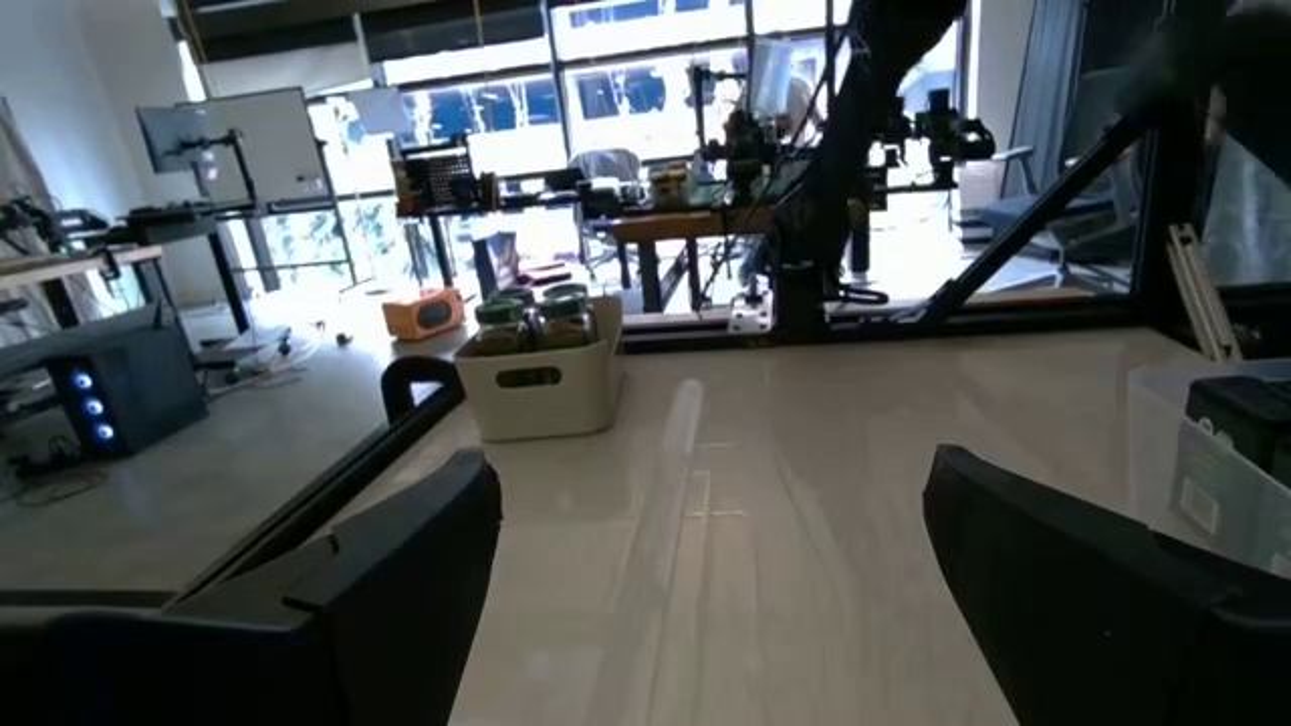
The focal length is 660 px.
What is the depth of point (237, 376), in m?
3.439
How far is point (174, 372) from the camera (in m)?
3.038
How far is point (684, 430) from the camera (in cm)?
60.2
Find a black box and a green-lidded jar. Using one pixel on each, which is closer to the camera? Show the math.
Black box: pixel (132, 396), depth ≈ 284.1 cm
Green-lidded jar: pixel (561, 331), depth ≈ 66.9 cm
Comparison: 66.9 < 284.1
Answer: green-lidded jar
